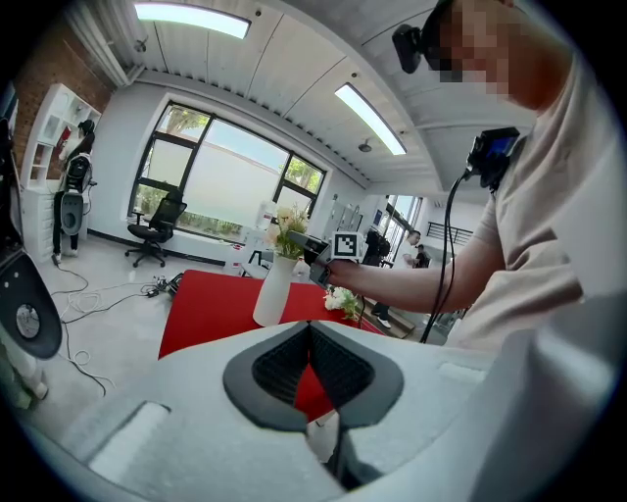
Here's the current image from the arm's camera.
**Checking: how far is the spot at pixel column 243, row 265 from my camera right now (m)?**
1.78 m

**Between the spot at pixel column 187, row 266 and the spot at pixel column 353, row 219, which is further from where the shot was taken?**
the spot at pixel column 353, row 219

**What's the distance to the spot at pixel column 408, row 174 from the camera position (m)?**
2.61 m

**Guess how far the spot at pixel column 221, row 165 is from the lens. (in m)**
2.34 m

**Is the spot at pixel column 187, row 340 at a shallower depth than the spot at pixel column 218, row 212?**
yes

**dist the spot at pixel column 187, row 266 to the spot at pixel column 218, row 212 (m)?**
1.19 m

